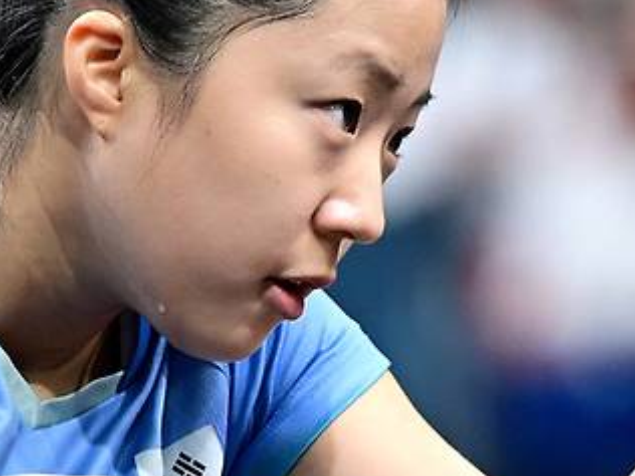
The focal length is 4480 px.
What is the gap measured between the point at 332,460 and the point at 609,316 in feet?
16.5

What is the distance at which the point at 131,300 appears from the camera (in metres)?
4.49

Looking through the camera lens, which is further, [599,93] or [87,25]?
[599,93]

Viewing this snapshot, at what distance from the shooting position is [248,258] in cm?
424

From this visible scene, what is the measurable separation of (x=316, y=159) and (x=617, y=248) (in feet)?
18.9

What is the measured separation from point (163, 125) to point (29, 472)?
0.42 meters

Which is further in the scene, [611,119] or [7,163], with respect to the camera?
[611,119]

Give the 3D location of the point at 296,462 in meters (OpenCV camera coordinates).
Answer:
(-0.02, 0.24, 4.87)

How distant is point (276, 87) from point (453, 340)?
5.39 meters

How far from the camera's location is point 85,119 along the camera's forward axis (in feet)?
14.5

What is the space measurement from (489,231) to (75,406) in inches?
213

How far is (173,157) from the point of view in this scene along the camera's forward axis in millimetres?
4237

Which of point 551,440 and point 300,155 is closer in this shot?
point 300,155

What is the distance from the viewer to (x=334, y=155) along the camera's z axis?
13.9 feet

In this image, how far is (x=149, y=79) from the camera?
14.2 feet

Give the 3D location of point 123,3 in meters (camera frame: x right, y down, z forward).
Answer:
(-0.19, -0.23, 4.38)

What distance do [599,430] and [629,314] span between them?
450mm

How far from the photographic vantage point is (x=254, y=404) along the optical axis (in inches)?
193

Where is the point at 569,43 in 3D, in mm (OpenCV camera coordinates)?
(600, -463, 10650)

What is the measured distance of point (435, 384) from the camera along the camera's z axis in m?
9.46

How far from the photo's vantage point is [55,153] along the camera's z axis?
14.8 feet
